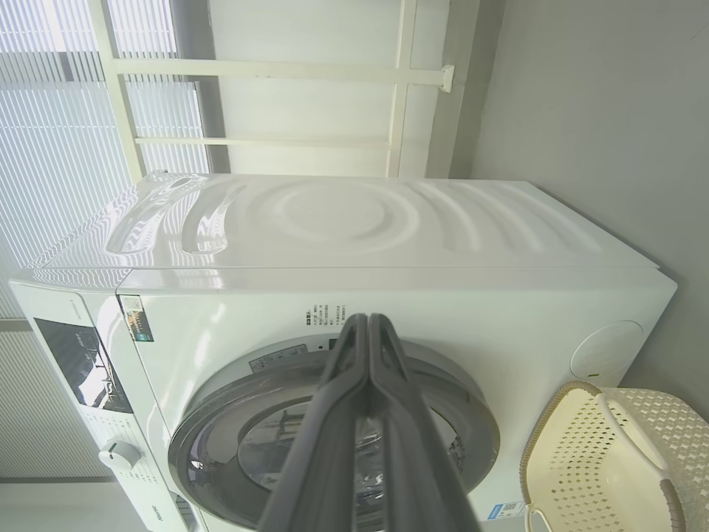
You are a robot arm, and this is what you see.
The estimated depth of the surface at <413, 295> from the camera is 421mm.
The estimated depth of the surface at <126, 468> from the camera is 524mm.
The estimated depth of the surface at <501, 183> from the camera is 821mm.
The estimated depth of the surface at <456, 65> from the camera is 1116mm.
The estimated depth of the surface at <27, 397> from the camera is 1681mm.
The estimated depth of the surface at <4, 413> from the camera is 1709mm.
